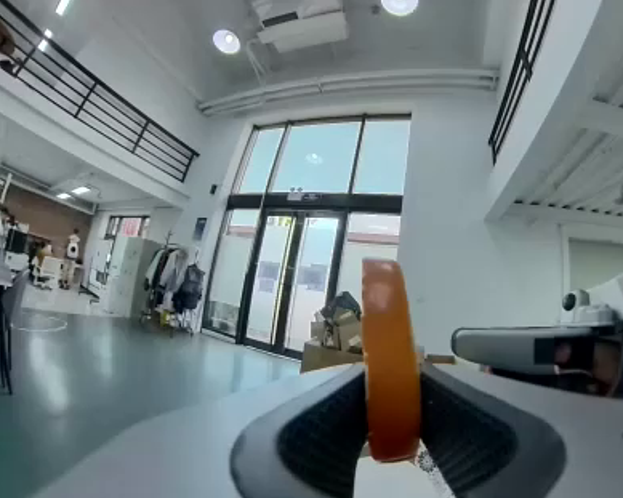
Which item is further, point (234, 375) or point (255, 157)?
point (255, 157)

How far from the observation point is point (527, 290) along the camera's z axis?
2222mm

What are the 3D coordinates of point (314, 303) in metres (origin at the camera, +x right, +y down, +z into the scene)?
(0.033, 0.840, 3.753)

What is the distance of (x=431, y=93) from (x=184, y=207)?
532.6cm

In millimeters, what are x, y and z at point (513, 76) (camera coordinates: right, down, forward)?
(2012, -1935, 1659)

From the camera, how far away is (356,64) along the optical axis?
155.30 inches

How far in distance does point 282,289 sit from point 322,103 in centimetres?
350.3

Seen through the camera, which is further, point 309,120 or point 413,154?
point 309,120

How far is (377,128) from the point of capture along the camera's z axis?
4.018 m

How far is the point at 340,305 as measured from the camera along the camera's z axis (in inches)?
116.76

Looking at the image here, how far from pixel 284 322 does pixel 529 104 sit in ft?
13.315

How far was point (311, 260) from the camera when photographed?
394.6 centimetres

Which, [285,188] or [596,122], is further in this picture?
[285,188]

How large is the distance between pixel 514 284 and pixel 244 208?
15.596ft

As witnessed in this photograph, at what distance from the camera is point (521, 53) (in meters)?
1.372

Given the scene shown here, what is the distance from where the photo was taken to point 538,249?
2.248 meters

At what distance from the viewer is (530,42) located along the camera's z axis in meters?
1.204
